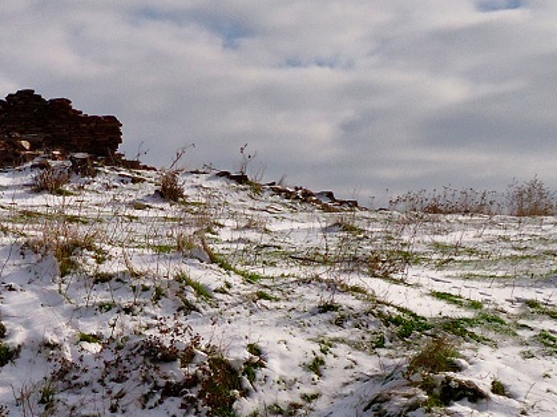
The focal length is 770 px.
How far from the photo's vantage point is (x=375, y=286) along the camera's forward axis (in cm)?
939

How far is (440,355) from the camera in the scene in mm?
7149

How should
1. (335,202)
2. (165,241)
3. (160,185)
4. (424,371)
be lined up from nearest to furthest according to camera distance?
(424,371), (165,241), (160,185), (335,202)

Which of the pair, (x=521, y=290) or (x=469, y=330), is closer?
(x=469, y=330)

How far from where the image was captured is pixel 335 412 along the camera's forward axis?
679 cm

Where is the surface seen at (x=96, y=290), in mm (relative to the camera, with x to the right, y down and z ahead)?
(-1931, 866, 7976)

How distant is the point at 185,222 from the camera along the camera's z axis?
11523mm

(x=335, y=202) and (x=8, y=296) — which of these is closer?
(x=8, y=296)

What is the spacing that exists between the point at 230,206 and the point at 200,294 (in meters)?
8.29

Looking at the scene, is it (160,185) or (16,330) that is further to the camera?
(160,185)

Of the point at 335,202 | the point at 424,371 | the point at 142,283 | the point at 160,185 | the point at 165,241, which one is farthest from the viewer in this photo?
the point at 335,202

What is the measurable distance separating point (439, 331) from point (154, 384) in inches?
123

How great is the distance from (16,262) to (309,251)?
4671 mm

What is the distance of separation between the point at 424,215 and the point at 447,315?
9112 millimetres

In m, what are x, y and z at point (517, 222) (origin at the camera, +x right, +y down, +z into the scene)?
(4.97, 0.36, 17.85)

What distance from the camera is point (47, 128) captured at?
22.6m

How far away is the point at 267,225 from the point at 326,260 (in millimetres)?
3982

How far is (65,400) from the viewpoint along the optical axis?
21.5ft

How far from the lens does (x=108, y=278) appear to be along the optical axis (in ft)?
26.8

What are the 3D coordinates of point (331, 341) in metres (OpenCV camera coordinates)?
(0.51, 1.35, 7.90)

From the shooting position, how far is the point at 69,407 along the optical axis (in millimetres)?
6494

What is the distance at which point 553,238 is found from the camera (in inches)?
594

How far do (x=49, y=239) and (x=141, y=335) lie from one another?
1.98m
